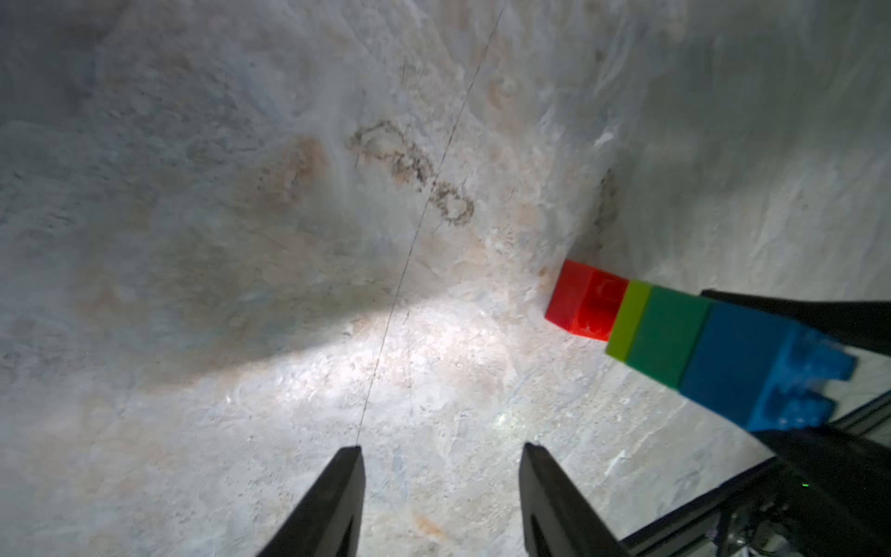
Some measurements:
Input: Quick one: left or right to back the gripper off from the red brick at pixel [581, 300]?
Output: left
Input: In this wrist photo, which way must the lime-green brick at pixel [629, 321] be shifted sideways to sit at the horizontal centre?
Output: left
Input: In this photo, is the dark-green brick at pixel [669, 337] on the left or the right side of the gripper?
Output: right
